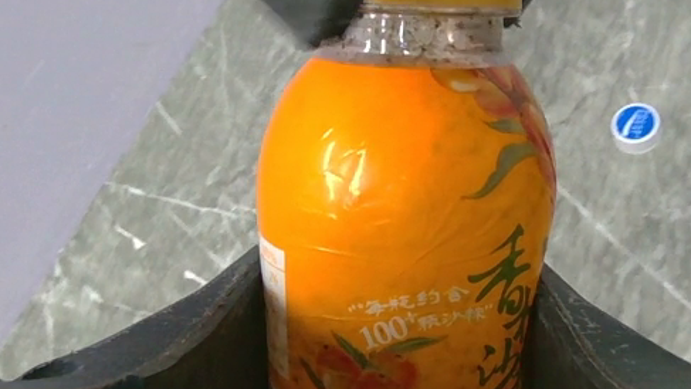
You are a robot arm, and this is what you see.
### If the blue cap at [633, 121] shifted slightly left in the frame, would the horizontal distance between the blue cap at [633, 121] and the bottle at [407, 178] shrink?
Yes

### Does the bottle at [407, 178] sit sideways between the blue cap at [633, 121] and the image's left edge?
Yes

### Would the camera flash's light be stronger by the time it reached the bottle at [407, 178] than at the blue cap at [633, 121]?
Yes

